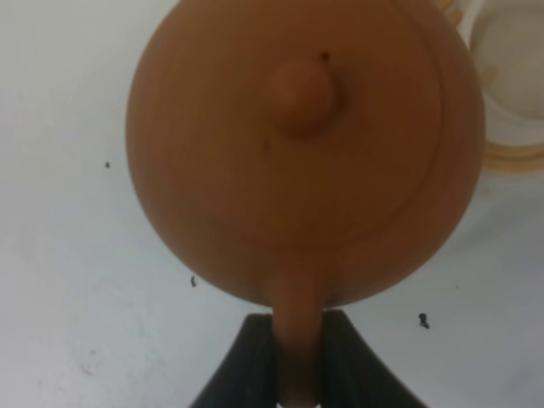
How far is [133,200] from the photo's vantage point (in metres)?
0.219

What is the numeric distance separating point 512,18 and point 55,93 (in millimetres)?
187

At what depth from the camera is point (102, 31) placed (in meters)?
0.227

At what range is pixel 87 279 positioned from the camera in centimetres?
21.8

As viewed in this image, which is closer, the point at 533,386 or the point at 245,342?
the point at 245,342

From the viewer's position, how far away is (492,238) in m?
0.200

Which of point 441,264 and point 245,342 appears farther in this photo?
point 441,264

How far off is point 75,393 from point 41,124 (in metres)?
0.116

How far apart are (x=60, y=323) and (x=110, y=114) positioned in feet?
0.300

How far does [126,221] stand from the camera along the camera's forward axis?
0.716 feet

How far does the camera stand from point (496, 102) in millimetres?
185

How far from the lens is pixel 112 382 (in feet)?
0.698

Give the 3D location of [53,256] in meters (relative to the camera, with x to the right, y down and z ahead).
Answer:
(-0.093, 0.021, 0.221)

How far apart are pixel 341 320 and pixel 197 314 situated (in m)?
0.112

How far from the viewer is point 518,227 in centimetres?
19.9

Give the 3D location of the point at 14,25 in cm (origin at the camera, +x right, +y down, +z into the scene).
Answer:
(-11.5, -8.2, 23.3)
